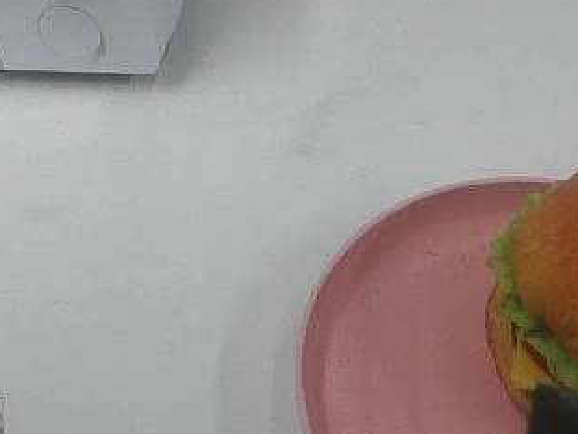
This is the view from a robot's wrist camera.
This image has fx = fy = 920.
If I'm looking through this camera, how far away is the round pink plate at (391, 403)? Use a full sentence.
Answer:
In this image, the depth of the round pink plate at (391, 403) is roughly 400 millimetres.
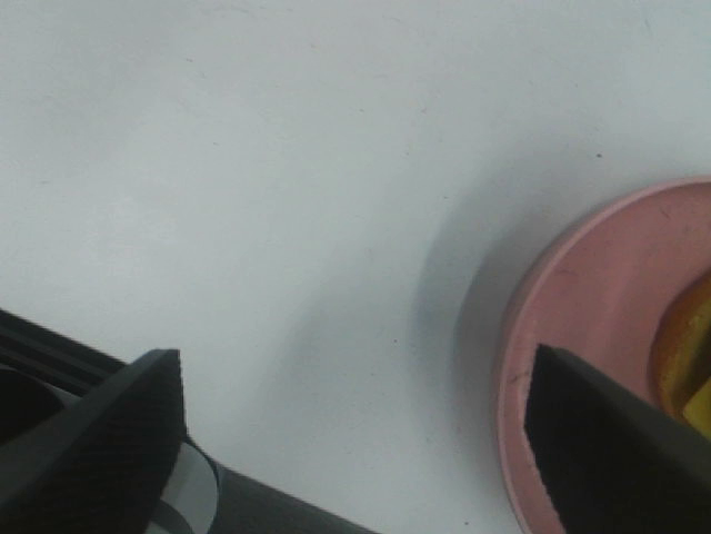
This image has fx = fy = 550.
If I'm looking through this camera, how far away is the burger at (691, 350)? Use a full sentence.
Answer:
In this image, the depth of the burger at (691, 350) is roughly 246 millimetres.
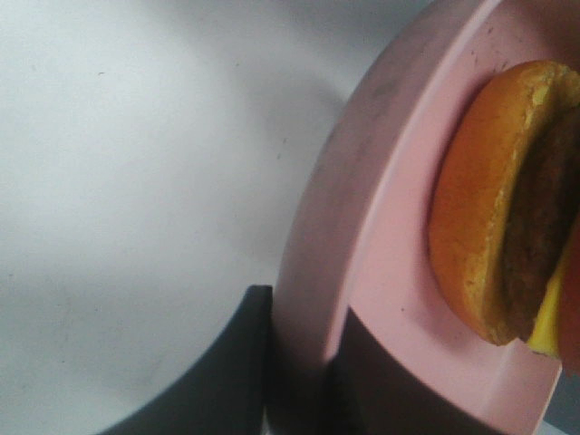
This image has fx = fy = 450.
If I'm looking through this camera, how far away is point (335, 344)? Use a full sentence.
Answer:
In this image, the depth of point (335, 344) is roughly 83 millimetres.
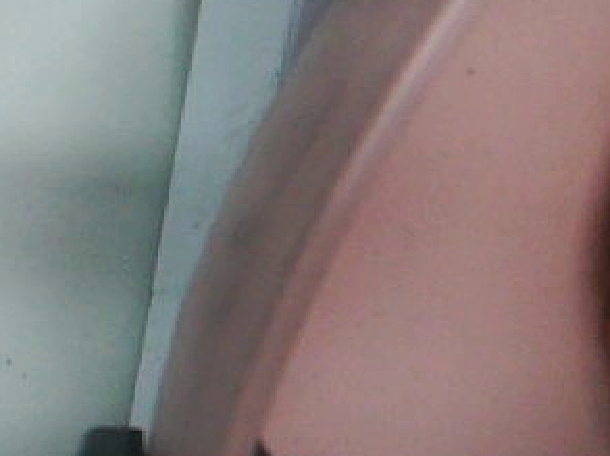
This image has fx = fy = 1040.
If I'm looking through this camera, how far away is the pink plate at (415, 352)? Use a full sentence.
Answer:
In this image, the depth of the pink plate at (415, 352) is roughly 129 millimetres.
